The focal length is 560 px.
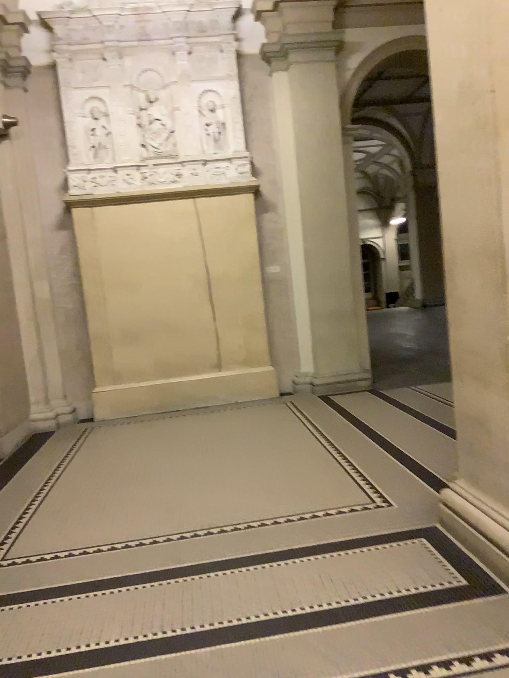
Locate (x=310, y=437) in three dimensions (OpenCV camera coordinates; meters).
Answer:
(0.50, 0.93, 4.96)

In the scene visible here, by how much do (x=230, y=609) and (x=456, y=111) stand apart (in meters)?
2.45

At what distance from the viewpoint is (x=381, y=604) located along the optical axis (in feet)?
7.93

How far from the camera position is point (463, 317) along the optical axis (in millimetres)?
2670

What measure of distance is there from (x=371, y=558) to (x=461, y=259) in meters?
1.53

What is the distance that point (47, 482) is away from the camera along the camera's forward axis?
14.5 ft

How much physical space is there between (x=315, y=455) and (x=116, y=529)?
1.68 metres

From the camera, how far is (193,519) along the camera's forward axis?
138 inches

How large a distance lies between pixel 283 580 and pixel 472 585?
843 mm

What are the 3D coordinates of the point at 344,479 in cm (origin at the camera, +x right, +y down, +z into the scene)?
(63, 102, 390)

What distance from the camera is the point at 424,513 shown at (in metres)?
3.26

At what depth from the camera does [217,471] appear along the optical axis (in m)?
4.32

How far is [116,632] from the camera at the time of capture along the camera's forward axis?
240cm

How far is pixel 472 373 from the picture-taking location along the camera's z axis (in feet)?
8.73

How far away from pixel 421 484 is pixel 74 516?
7.52 feet

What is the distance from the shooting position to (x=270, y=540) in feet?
10.3

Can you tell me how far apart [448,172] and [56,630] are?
273 cm

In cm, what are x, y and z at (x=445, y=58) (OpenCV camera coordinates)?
(88, -126, 259)
